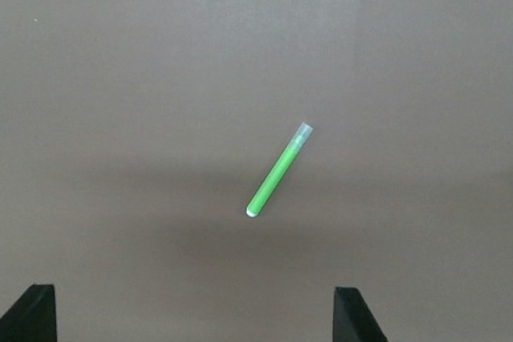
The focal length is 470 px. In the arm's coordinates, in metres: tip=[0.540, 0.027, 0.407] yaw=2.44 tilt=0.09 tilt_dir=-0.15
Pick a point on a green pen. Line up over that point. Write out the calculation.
Green pen: at (269, 184)
Going straight down, the gripper lands at: (244, 124)
Gap right in the picture ≈ 0.029 m
Gap up in the picture ≈ -0.071 m
Picture right, in the arm's axes = (cos(yaw), sin(yaw)) = (cos(2.44), sin(2.44)) = (-0.764, 0.645)
Picture up, in the arm's axes = (-sin(yaw), cos(yaw)) = (-0.645, -0.764)
Move = gap right × picture right + gap up × picture up = 0.029 × (-0.764, 0.645) + (-0.071) × (-0.645, -0.764) = (0.024, 0.073) m
Target = tip + move = (0.540, 0.027) + (0.024, 0.073) = (0.564, 0.100) m
Length of the move = √(0.024² + 0.073²) = 0.077 m
Lined up before moving (within 0.02 m)? 0.077 ≥ 0.02, so no
